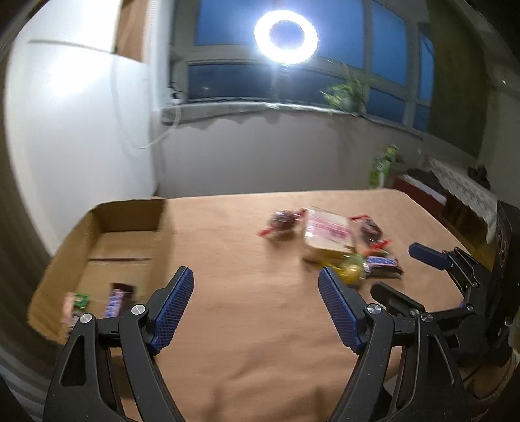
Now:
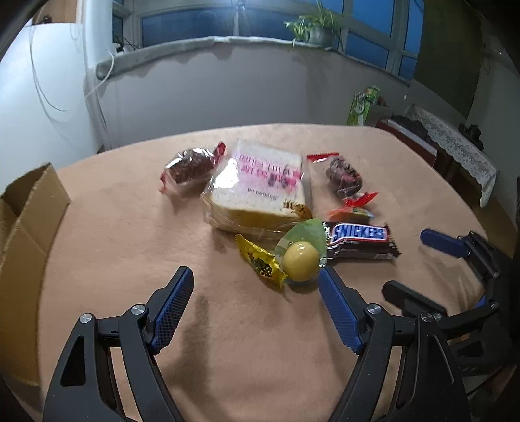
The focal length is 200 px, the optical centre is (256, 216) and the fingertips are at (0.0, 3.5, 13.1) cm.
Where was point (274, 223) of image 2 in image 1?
[339, 256]
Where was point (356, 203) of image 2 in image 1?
[378, 246]
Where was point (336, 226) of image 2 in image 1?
[367, 258]
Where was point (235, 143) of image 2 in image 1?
[310, 209]
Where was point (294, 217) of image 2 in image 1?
[349, 253]
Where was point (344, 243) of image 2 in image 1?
[372, 267]
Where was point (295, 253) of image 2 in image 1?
[350, 270]
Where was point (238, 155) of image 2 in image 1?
[315, 217]
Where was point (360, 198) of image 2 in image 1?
[380, 243]
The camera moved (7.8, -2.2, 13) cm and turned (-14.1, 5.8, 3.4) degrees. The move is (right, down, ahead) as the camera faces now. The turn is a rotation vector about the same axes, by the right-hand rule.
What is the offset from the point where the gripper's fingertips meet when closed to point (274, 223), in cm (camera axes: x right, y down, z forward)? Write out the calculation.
In image 1: (339, 256)
Lens distortion: too large to triangulate
Estimated depth ≈ 14.7 cm
Right of the camera = (x - centre x) · depth / focal length = (274 - 256) · 14.7 / 200 = 1.3 cm
Down from the camera = (y - centre y) · depth / focal length = (223 - 216) · 14.7 / 200 = 0.5 cm
Offset = (right, down, depth) - fingertips = (1.3, 0.5, 14.7) - (0.0, 3.5, 13.1) = (1.3, -3.0, 1.6) cm
Between the fingers? no
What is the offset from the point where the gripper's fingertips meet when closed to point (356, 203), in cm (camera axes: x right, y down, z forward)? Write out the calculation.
In image 1: (378, 246)
Lens distortion: too large to triangulate
Estimated depth ≈ 18.8 cm
Right of the camera ≈ 10.4 cm
Down from the camera ≈ -1.3 cm
Offset = (right, down, depth) - fingertips = (10.4, -1.3, 18.8) - (0.0, 3.5, 13.1) = (10.4, -4.8, 5.7) cm
Between the fingers? no
